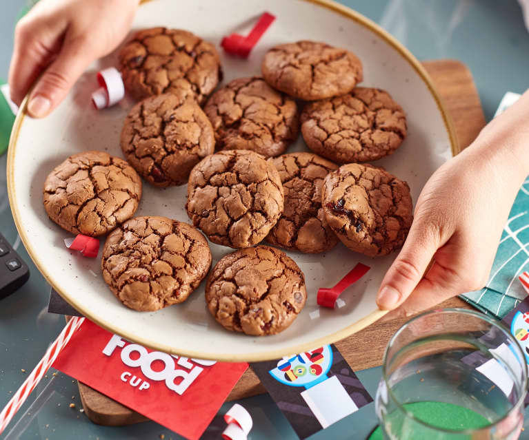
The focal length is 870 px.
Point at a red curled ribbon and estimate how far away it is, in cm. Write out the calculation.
Position in the image: (249, 40)
Endpoints: (227, 52), (274, 16)
Span in pixels = √((274 − 227)² + (52 − 16)²) = 59 px
Physical span ≈ 4.2 cm
Distance = focal length × physical span ÷ span in pixels = 870 × 4.2 ÷ 59 = 61.9 cm
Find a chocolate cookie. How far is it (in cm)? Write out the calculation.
Position in the image: (154, 262)
Endpoints: (103, 272), (210, 253)
Span in pixels = √((210 − 103)² + (272 − 253)²) = 109 px
Physical span ≈ 6.5 cm
Distance = focal length × physical span ÷ span in pixels = 870 × 6.5 ÷ 109 = 51.9 cm
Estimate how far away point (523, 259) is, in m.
0.558
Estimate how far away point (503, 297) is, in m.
0.545
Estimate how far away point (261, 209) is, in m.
0.512
